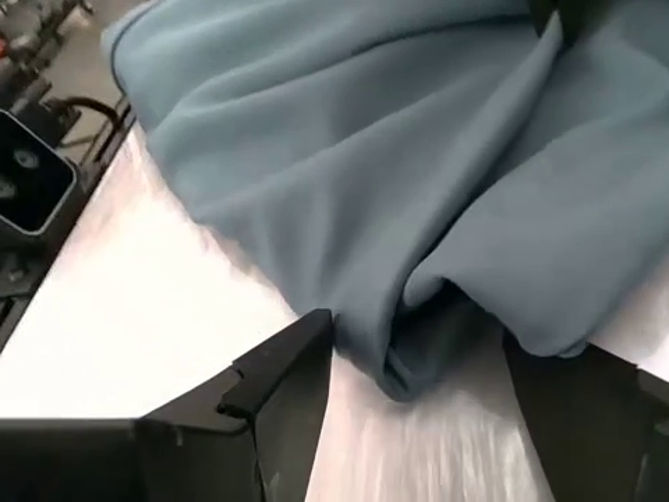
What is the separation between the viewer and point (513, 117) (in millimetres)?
122

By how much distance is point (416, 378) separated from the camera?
4.28 inches

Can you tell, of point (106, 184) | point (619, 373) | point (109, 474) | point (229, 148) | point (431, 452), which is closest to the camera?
point (109, 474)

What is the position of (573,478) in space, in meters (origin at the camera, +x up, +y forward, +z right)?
(-0.039, 0.073, 0.041)

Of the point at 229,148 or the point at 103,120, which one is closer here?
the point at 229,148

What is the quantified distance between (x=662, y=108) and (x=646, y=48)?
0.02 meters

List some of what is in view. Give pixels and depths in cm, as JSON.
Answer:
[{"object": "cloth", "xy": [409, 356], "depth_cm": 11.1}]

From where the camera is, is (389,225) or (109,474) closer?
(109,474)

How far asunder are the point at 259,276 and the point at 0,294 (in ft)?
0.41

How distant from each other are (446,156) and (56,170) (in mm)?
185

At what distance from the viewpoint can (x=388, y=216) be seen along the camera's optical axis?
12.7 centimetres

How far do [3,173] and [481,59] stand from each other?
195 millimetres

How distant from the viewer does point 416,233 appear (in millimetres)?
116

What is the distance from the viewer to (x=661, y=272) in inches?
4.20

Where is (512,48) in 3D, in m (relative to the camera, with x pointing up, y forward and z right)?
(0.062, 0.134, 0.055)

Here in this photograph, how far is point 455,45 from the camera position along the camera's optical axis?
14.0 centimetres

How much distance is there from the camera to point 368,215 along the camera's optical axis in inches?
5.08

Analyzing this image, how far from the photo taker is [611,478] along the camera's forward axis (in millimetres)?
63
